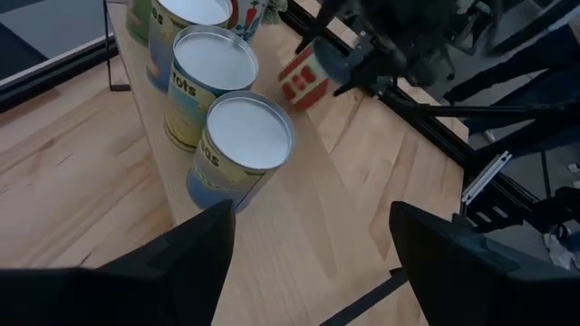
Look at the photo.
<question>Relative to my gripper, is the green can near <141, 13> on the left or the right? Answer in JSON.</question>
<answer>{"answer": "left"}</answer>
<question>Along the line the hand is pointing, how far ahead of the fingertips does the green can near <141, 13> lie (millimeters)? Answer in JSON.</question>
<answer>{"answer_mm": 231}</answer>
